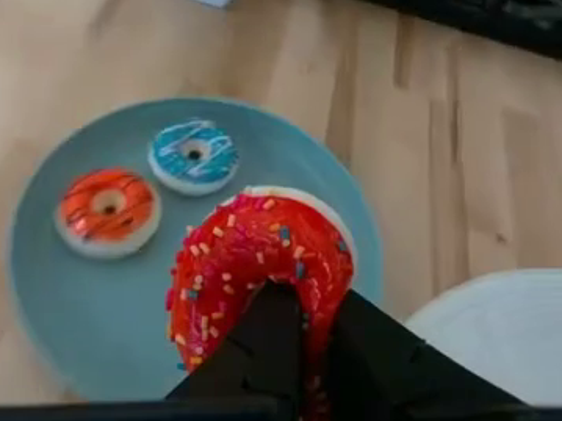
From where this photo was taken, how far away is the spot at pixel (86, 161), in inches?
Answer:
The spot at pixel (86, 161) is at a depth of 11.2 inches.
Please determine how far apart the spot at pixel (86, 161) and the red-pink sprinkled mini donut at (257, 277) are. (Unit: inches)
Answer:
The distance separating the spot at pixel (86, 161) and the red-pink sprinkled mini donut at (257, 277) is roughly 8.7 inches.
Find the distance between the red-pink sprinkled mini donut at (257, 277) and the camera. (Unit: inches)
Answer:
The red-pink sprinkled mini donut at (257, 277) appears at a camera distance of 3.8 inches.
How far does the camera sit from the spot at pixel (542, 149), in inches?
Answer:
Along the camera's viewing axis, the spot at pixel (542, 149) is 15.1 inches out.
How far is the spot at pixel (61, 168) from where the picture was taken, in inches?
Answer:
The z-distance from the camera to the spot at pixel (61, 168) is 11.0 inches.
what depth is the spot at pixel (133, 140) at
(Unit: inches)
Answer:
Seen from the camera, the spot at pixel (133, 140) lies at a depth of 11.7 inches.
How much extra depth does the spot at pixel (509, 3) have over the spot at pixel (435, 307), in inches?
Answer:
The front-to-back separation from the spot at pixel (435, 307) back to the spot at pixel (509, 3) is 5.4 inches.
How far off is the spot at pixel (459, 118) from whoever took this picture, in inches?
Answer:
From the viewpoint of this photo, the spot at pixel (459, 118) is 15.1 inches away.
